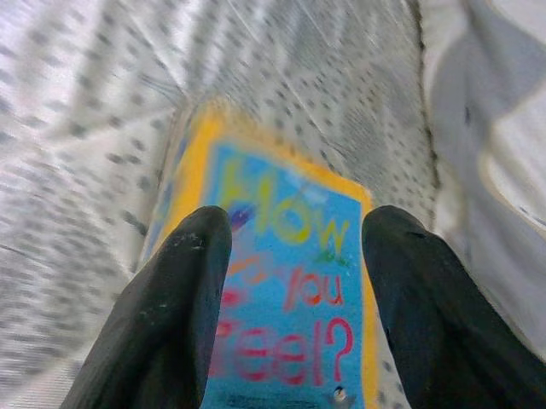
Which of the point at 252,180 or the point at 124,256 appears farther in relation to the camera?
the point at 252,180

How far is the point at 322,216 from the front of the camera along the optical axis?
25.5 centimetres

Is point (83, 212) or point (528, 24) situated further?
point (528, 24)

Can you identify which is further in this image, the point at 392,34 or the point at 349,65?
the point at 392,34

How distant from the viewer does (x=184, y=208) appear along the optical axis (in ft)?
0.651

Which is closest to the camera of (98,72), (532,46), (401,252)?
(401,252)

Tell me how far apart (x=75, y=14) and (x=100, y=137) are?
84 millimetres

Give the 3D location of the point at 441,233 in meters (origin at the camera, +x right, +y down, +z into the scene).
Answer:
(0.165, 0.029, 0.341)

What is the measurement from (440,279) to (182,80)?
217 millimetres

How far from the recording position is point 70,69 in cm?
19.6

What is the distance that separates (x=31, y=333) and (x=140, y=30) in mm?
192

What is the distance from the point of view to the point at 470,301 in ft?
0.200

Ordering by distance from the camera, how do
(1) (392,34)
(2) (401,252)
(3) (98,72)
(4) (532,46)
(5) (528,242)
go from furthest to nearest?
(1) (392,34) → (4) (532,46) → (5) (528,242) → (3) (98,72) → (2) (401,252)

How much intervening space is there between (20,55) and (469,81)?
0.393 meters

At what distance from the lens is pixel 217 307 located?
0.086 m

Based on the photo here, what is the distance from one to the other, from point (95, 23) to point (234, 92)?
0.316 ft

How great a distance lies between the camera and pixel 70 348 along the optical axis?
152 millimetres

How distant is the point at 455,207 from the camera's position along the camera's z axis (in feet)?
1.127

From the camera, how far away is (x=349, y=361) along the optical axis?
8.75 inches

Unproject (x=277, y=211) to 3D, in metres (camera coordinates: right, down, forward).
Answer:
(0.002, 0.005, 0.236)

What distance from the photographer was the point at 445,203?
35.8 centimetres

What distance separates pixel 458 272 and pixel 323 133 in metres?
0.240

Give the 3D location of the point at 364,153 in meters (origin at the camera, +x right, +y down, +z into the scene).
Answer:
(0.083, -0.046, 0.319)
